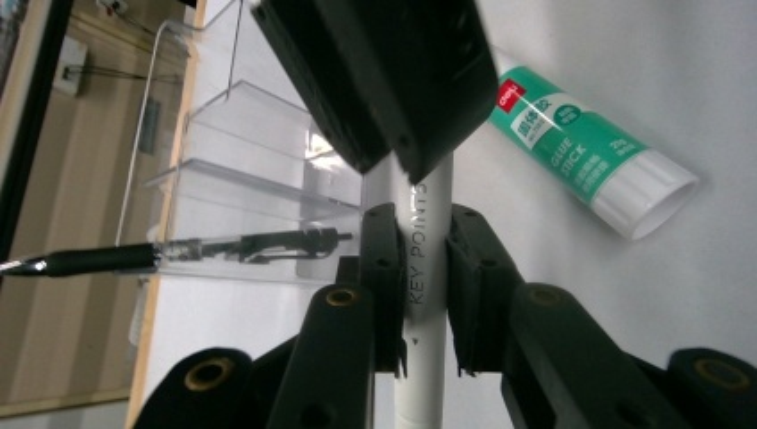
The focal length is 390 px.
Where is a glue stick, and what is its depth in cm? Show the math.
Location: (634, 186)
Edge pixels: (555, 175), (597, 113)
Apparent span = √((597 − 555)² + (175 − 113)²) = 75 px
Actual span ≈ 2.3 cm
Distance from the camera = focal length × actual span ÷ apparent span = 390 × 2.3 ÷ 75 = 12.0 cm
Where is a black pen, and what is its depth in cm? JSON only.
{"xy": [259, 249], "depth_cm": 17.1}
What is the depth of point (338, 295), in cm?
7.0
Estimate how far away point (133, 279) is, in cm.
131.3
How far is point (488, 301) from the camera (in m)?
0.073
